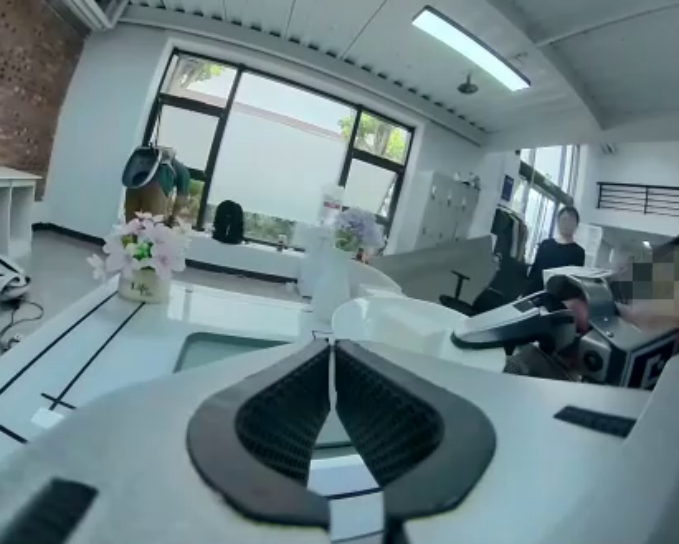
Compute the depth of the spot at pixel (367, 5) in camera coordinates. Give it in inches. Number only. 54.6
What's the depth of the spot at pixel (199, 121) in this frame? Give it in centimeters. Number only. 240.3
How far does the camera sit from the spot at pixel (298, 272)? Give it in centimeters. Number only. 311.2
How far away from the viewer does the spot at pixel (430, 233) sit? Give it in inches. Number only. 123.3
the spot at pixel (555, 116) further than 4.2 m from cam No
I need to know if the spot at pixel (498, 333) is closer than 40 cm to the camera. Yes
